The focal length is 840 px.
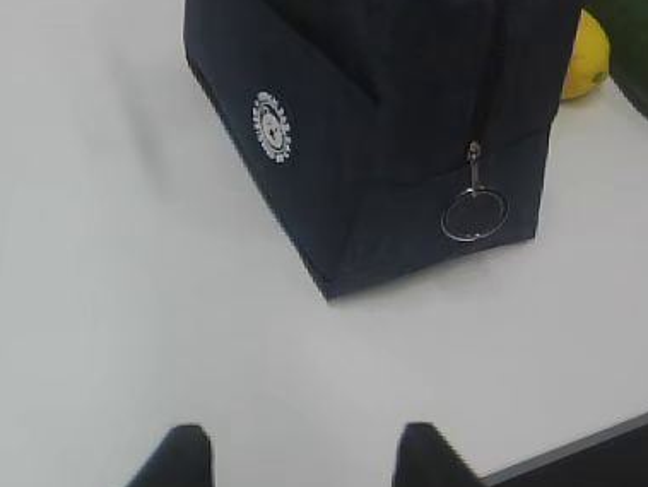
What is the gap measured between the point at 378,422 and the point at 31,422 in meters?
0.159

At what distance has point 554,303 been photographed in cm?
43.4

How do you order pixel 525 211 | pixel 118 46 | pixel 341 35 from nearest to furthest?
pixel 341 35
pixel 525 211
pixel 118 46

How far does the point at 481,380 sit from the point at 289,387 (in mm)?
92

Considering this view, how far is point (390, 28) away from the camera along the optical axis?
31.6 centimetres

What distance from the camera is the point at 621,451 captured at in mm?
1129

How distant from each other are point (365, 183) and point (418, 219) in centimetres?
3.7

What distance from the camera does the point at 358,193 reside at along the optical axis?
1.212 feet

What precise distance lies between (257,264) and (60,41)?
0.218 metres

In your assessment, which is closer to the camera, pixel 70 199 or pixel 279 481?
pixel 279 481

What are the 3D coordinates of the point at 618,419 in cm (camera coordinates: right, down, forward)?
(13.6, 8.2, 39.7)

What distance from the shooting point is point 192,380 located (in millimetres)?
396

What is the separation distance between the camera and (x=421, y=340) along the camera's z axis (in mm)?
417

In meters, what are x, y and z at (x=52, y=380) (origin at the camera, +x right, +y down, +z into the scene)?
(-0.129, 0.065, 0.393)

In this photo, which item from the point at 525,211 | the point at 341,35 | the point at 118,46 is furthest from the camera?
the point at 118,46

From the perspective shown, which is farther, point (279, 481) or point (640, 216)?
point (640, 216)

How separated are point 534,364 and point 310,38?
18.9cm

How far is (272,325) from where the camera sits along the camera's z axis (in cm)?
41.8

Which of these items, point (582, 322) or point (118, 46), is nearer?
point (582, 322)

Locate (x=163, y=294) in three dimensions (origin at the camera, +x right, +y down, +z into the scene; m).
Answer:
(-0.082, 0.026, 0.426)

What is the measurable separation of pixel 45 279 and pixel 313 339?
14.2 cm

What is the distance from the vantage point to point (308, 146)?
0.389m

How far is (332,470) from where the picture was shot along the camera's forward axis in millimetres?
373
